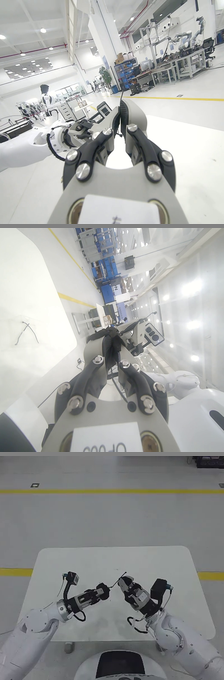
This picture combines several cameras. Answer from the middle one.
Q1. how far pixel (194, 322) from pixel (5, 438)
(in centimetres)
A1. 504.2 centimetres.

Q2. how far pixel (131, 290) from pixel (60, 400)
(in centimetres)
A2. 724.3 centimetres.

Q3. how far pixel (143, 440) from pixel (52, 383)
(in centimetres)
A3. 145.1 centimetres.

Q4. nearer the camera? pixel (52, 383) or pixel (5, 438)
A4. Pixel (5, 438).

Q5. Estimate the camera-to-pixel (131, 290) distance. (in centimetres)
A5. 631.8 centimetres.

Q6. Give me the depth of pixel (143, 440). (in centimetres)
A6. 5.0 centimetres.

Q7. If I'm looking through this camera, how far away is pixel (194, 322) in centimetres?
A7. 364.4 centimetres.

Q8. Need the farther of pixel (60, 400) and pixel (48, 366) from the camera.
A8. Pixel (48, 366).

